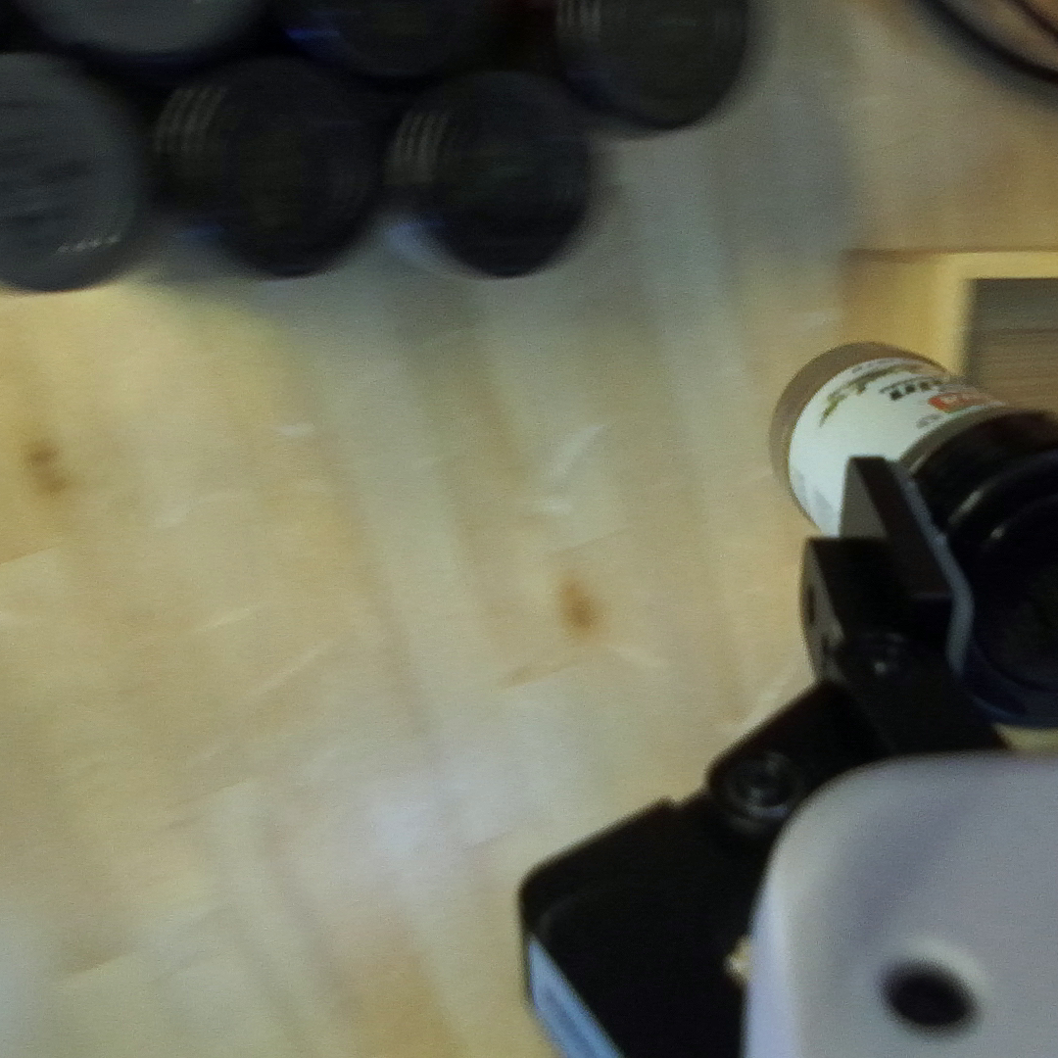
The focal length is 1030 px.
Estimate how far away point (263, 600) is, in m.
0.33
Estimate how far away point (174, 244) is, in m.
0.22
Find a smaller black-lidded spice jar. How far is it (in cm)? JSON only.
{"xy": [495, 152], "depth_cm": 21.9}
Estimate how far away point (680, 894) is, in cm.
10.2
